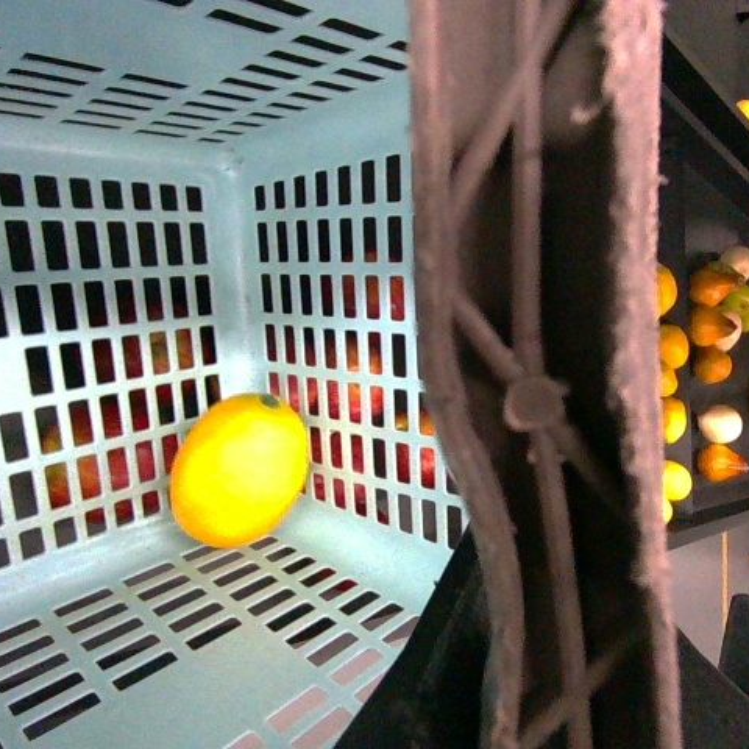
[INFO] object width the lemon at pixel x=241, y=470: 64 mm
